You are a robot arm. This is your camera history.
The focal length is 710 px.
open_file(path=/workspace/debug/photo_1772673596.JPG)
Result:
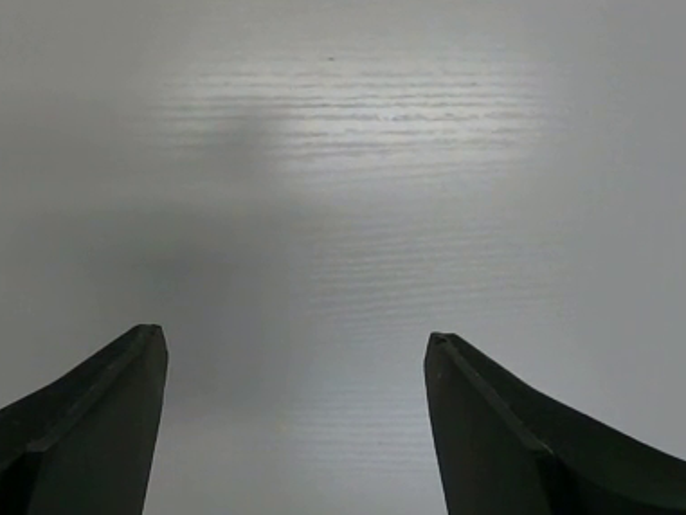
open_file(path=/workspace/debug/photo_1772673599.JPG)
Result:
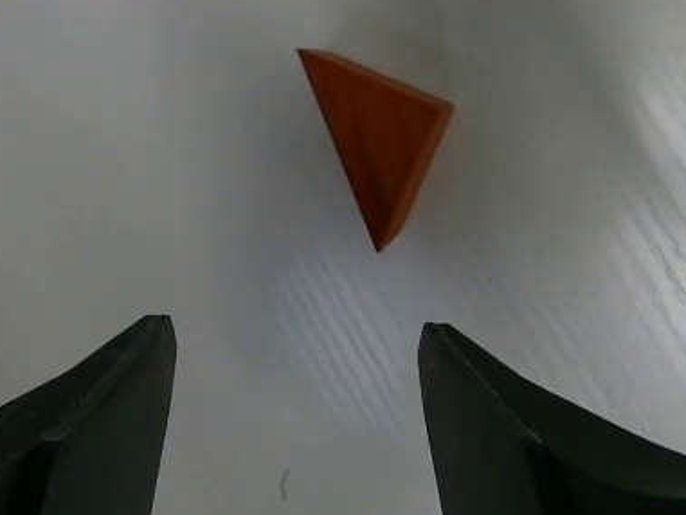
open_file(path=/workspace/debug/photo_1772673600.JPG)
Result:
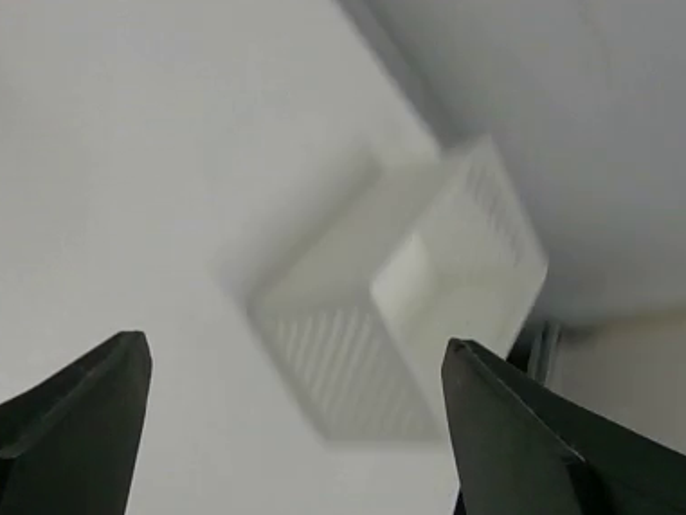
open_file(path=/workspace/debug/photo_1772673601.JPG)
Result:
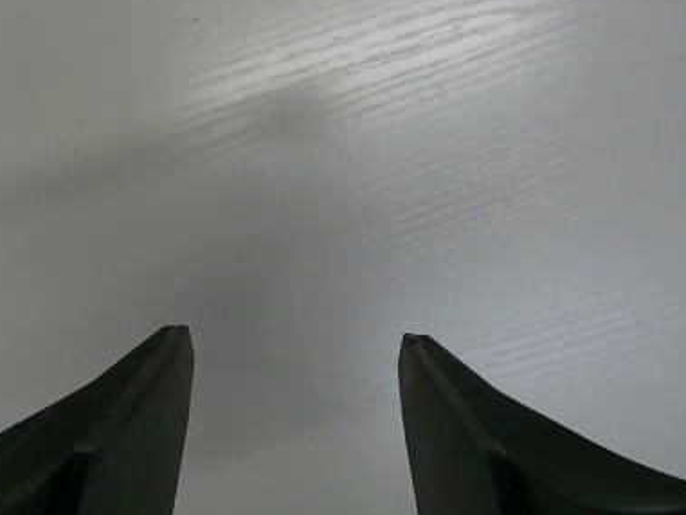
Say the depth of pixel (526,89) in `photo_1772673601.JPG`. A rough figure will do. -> The depth of pixel (526,89) in `photo_1772673601.JPG` is 29 centimetres.
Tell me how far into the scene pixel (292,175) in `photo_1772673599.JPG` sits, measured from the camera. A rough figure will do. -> The camera sees pixel (292,175) in `photo_1772673599.JPG` at a depth of 22 centimetres.
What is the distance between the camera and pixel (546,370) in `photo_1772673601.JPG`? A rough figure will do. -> The distance between the lens and pixel (546,370) in `photo_1772673601.JPG` is 32 centimetres.
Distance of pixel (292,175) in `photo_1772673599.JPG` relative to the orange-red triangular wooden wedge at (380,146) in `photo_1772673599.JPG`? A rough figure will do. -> The Euclidean distance from the orange-red triangular wooden wedge at (380,146) in `photo_1772673599.JPG` to pixel (292,175) in `photo_1772673599.JPG` measures 5 centimetres.
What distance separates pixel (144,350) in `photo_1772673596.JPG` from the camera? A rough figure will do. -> The picture puts pixel (144,350) in `photo_1772673596.JPG` at a depth of 13 centimetres.
